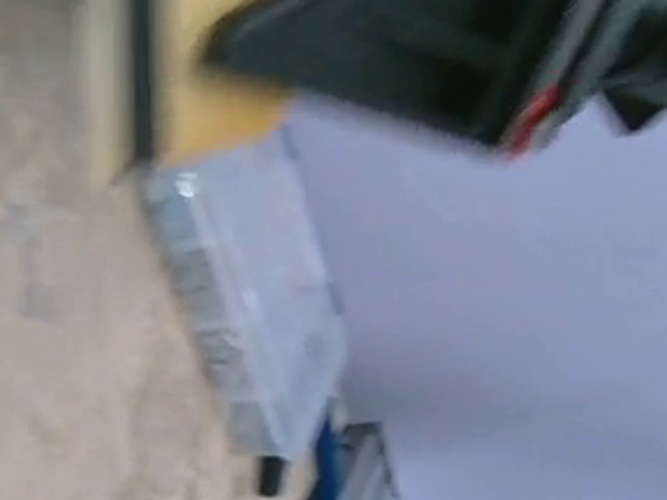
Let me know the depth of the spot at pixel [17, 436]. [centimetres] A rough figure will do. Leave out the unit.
42
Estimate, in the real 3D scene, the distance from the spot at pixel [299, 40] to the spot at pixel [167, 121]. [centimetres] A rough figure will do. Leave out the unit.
4
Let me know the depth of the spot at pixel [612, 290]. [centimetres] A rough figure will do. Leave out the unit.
79
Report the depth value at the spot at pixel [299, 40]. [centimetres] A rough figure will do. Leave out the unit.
25
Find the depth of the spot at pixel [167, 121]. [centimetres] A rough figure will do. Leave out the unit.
24
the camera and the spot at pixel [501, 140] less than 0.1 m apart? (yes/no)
no
